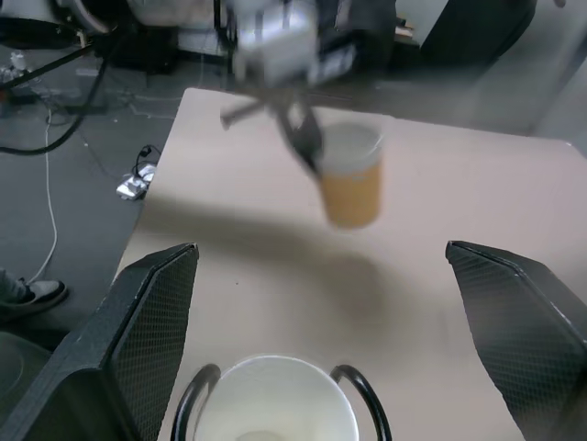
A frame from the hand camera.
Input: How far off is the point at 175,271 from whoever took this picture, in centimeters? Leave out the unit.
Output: 8.5
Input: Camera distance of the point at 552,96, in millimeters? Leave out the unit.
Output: 947
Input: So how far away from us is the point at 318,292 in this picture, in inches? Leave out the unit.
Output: 13.9
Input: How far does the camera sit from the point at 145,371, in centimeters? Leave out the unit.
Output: 6.7
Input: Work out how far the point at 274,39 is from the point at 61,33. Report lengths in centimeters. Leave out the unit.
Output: 18.7
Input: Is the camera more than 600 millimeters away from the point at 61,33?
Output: no
